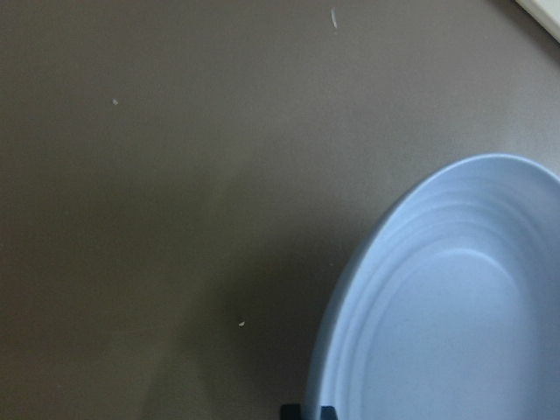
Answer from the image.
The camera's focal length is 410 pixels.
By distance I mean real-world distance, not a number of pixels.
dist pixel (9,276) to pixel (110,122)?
~7.4 centimetres

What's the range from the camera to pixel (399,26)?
~25.3 centimetres

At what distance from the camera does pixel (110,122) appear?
~17.8 centimetres

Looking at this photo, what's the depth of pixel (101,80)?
~17.9 centimetres

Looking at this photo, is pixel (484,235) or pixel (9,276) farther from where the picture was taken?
pixel (484,235)

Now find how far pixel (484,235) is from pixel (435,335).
~5.8 centimetres

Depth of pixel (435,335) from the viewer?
~20.7 centimetres

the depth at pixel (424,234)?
~19.6 centimetres

